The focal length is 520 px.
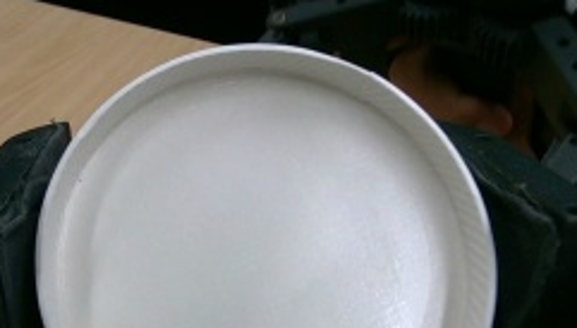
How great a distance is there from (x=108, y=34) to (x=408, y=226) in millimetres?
427

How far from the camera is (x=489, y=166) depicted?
0.088m

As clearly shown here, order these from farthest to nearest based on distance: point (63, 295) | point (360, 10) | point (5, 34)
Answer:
point (5, 34), point (360, 10), point (63, 295)

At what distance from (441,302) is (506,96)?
148mm

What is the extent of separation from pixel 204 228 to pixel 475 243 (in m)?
0.041

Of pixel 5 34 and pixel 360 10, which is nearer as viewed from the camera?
pixel 360 10

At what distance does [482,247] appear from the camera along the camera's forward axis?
81mm

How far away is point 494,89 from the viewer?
211mm

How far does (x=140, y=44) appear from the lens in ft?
1.474

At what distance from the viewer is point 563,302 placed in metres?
0.079

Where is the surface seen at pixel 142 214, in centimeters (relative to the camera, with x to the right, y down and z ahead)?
(-2.4, 0.8, 8.2)

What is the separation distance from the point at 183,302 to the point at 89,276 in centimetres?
1.5

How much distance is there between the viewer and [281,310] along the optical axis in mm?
80

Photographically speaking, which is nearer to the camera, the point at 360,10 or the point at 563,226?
the point at 563,226

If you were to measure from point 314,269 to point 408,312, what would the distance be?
1.5 cm

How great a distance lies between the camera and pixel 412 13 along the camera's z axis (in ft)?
0.624

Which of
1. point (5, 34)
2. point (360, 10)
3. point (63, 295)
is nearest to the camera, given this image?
point (63, 295)

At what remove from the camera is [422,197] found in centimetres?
8.6

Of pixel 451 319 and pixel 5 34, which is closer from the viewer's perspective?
pixel 451 319

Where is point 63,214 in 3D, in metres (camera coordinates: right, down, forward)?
(-0.036, 0.008, 0.078)

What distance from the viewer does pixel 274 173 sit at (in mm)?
86

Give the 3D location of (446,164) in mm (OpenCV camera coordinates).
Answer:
(24, 0, 85)

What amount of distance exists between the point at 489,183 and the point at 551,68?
9.3cm
